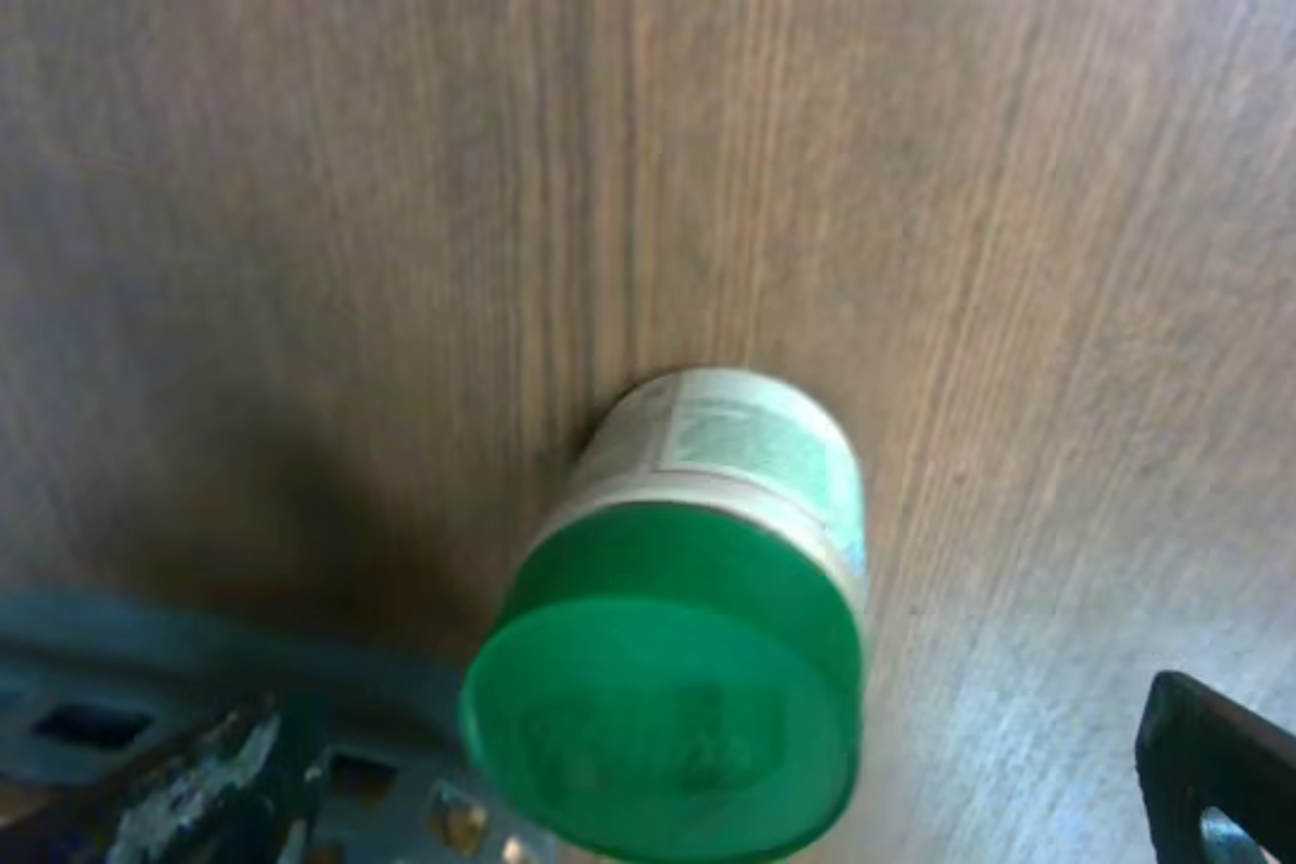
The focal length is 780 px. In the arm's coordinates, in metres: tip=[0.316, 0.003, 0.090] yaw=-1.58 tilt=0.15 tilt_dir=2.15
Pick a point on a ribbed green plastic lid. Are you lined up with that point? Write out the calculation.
Ribbed green plastic lid: pixel (661, 697)
Where the gripper would land: (767, 557)
Offset right in the picture ≈ -0.015 m
Offset up in the picture ≈ -0.017 m
Picture right, in the arm's axes = (cos(yaw), sin(yaw)) = (cos(-1.58), sin(-1.58)) = (-0.009, -1.000)
Picture up, in the arm's axes = (-sin(yaw), cos(yaw)) = (1.000, -0.009)
Move = offset right × picture right + offset up × picture up = -0.015 × (-0.009, -1.000) + (-0.017) × (1.000, -0.009) = (-0.017, 0.015) m
New position = tip + move = (0.316, 0.003) + (-0.017, 0.015) = (0.299, 0.018) m
Length of the move = √((-0.017)² + 0.015²) = 0.023 m
Lined up (within 0.02 m)? 0.023 ≥ 0.02, so no
